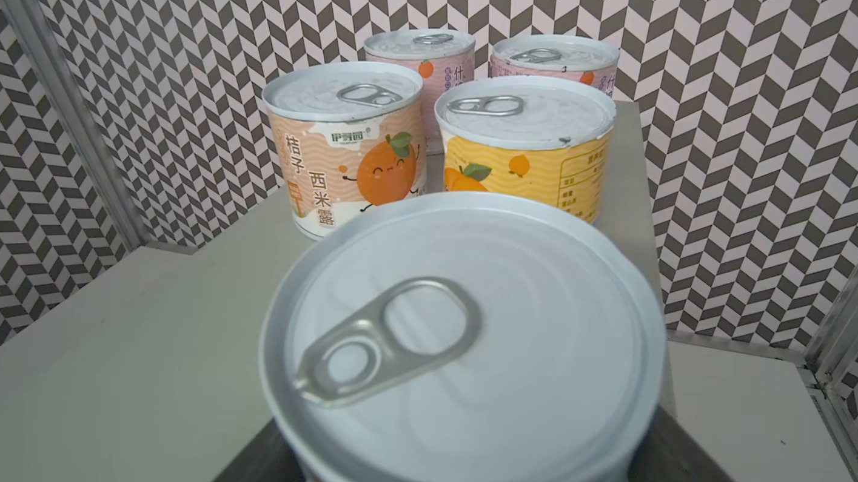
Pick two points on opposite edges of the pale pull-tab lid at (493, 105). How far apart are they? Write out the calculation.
True size ≈ 3.2 cm
Endpoints: (447, 105), (523, 105)
Size in pixels = 523 − 447 = 76 px
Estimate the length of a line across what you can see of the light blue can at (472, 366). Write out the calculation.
True size ≈ 6.6 cm
Endpoints: (260, 366), (662, 366)
Size in pixels = 662 − 260 = 402 px
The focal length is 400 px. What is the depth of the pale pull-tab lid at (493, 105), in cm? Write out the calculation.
Depth = focal length × true size ÷ size in pixels = 400 × 3.2 ÷ 76 = 16.8 cm
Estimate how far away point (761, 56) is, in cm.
41.7
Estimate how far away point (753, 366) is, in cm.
53.4
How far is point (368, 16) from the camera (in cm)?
50.4
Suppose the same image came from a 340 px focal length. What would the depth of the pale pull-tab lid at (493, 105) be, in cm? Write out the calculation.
Depth = focal length × true size ÷ size in pixels = 340 × 3.2 ÷ 76 = 14.3 cm
